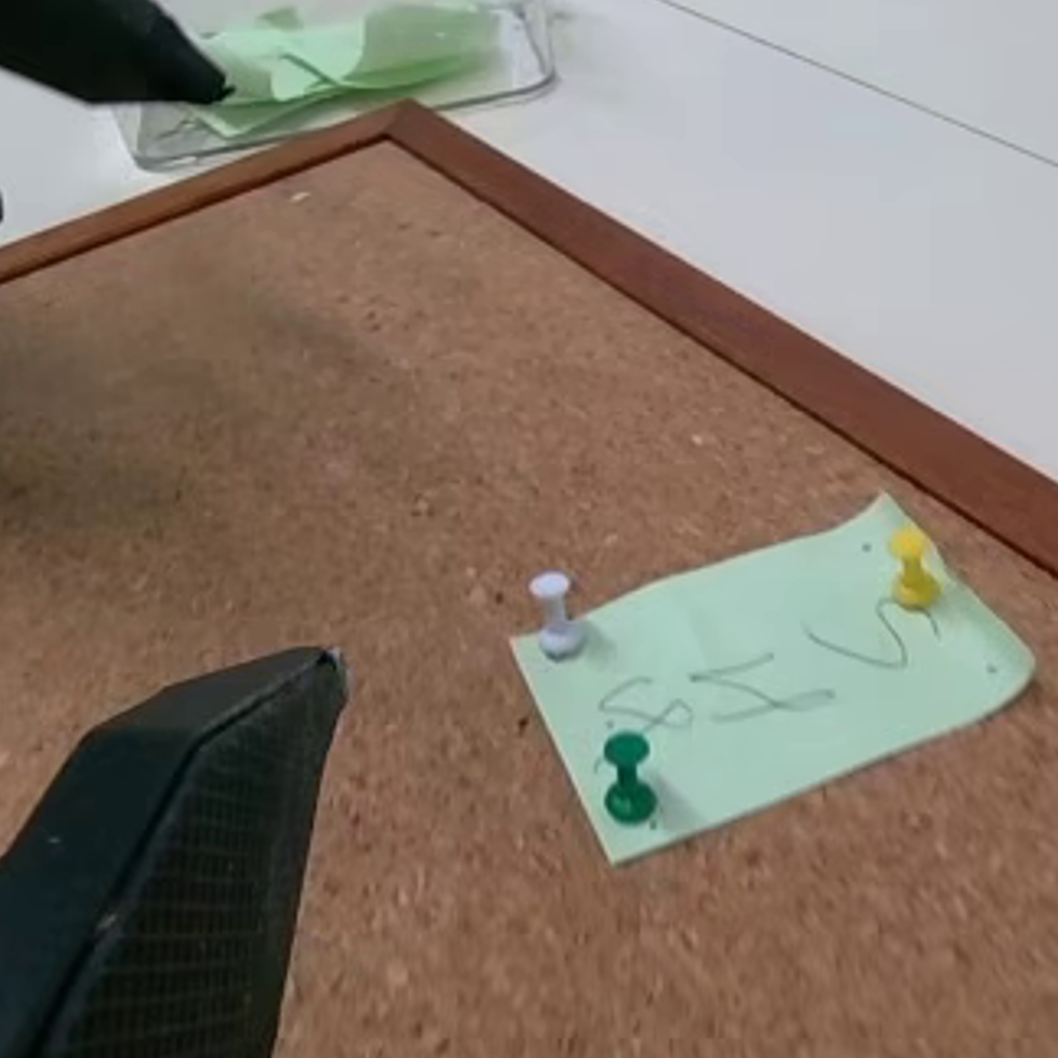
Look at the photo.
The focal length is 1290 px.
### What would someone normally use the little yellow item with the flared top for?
Pinning paper to a board

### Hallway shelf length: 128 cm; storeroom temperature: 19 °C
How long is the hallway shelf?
The hallway shelf is 128 cm long.

### How far away does the green note seen at (778, 667) sit from the point where this was shot? [metres] Digits only.
0.211

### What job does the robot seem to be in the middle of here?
It seems to be working on pinning notes to a corkboard, or taking them off it.

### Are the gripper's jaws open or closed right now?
The gripper is open, with a wide gap between its two black fingers.

